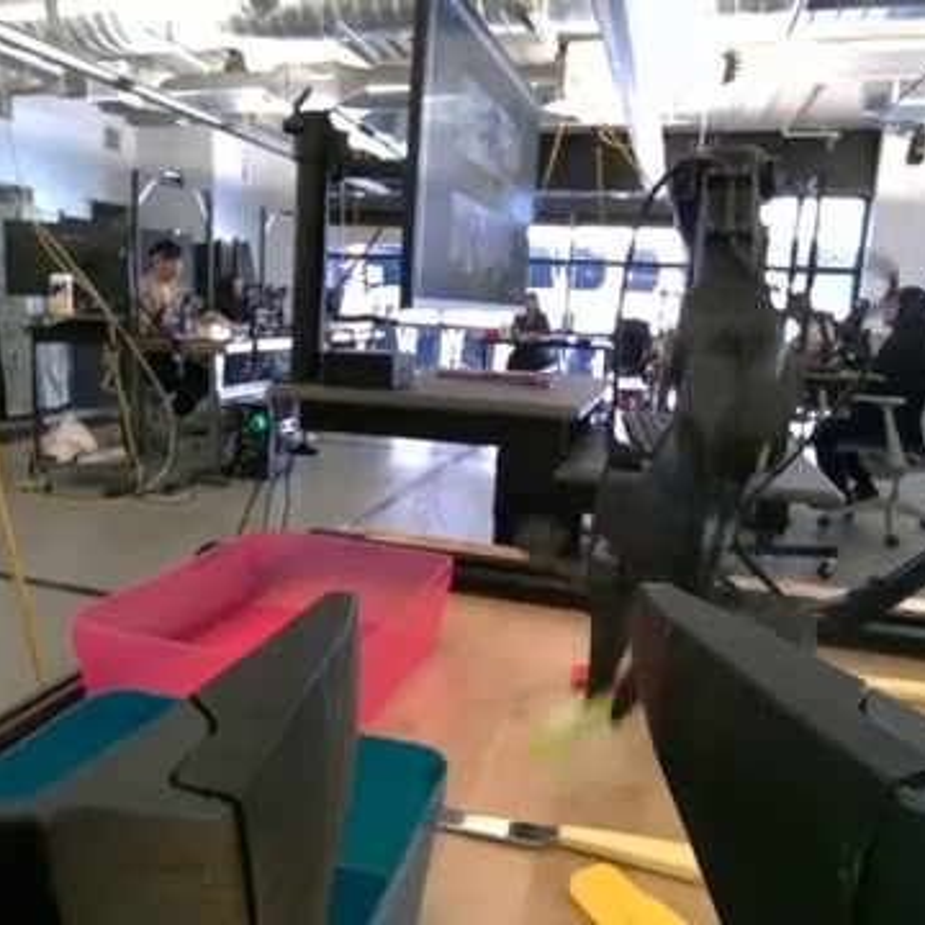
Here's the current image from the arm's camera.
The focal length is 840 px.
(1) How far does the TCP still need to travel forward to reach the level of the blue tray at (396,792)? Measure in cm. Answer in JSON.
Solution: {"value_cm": 21.8}
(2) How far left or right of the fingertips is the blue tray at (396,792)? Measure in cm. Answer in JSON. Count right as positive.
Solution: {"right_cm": -1.8}
